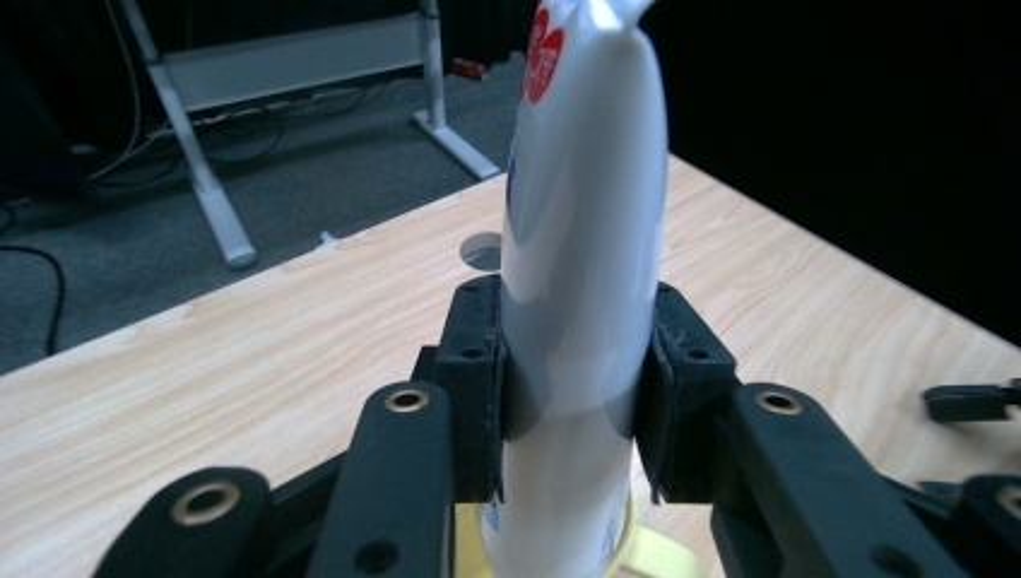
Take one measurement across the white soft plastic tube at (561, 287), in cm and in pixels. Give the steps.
Real size: about 2.2 cm
Edge pixels: (504, 283), (653, 294)
Size in the image = sqrt((653 - 504)^2 + (294 - 283)^2) = 149 px
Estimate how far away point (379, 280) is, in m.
0.408
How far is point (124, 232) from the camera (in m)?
1.399
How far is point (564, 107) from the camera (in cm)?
6.3
